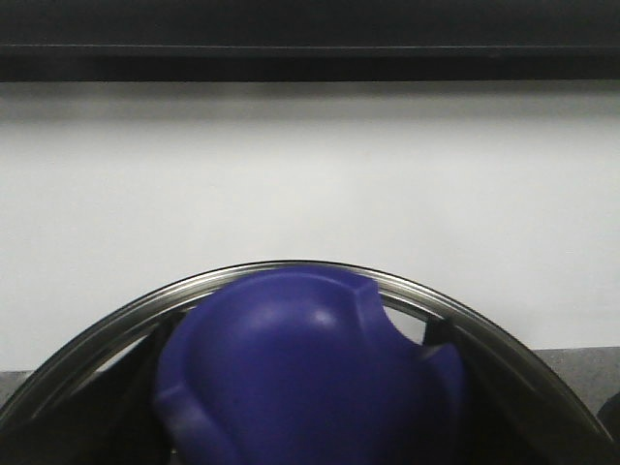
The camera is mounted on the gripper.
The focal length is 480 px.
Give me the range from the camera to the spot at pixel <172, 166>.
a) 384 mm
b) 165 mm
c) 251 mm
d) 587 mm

a

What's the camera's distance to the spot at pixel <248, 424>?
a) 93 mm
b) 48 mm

a

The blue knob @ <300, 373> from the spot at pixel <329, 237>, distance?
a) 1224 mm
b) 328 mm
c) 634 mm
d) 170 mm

b

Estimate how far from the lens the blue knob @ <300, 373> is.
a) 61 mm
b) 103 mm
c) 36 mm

b

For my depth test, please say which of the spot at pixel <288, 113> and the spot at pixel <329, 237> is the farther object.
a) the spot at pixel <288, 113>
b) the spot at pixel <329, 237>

b

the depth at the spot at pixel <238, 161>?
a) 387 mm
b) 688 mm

a

